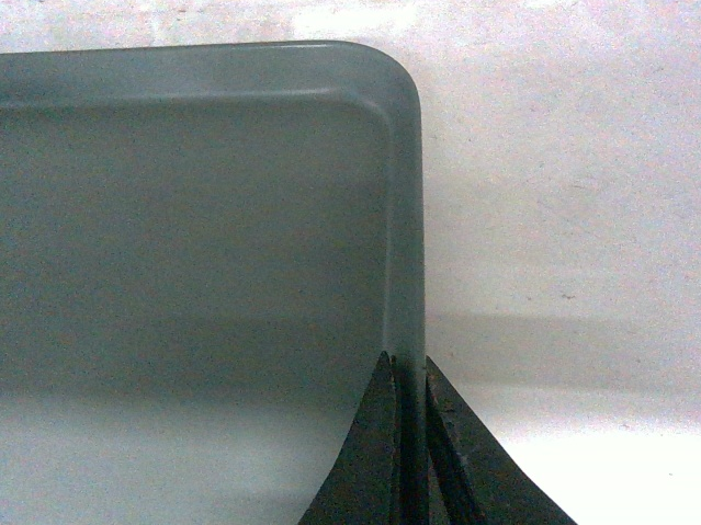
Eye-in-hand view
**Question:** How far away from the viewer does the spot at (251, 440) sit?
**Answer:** approximately 3.9in

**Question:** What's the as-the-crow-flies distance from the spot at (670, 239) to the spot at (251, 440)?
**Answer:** approximately 5.1in

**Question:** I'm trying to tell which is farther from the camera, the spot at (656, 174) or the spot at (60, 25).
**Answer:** the spot at (60, 25)

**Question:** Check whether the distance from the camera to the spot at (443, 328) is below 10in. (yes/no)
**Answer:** yes

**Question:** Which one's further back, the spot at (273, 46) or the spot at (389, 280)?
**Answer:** the spot at (273, 46)

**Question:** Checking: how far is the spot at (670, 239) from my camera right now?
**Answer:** approximately 5.0in

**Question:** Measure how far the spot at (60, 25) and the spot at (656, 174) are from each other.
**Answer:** approximately 10.7in

